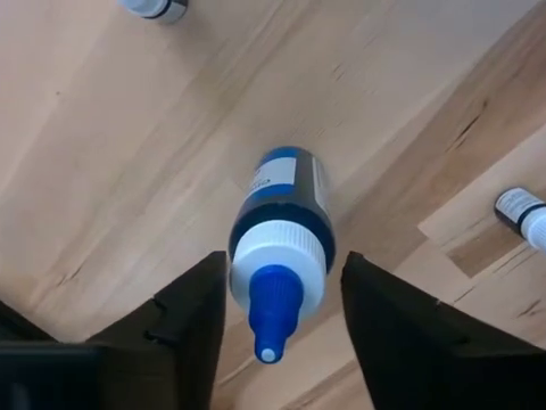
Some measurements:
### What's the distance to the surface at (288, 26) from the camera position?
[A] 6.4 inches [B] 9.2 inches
A

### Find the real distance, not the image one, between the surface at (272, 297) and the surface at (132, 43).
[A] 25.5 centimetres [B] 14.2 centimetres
B

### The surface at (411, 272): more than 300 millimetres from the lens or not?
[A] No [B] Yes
A

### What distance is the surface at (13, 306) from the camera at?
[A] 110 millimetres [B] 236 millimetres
B

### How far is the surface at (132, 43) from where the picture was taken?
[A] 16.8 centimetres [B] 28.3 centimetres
A

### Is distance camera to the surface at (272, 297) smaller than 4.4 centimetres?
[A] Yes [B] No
B

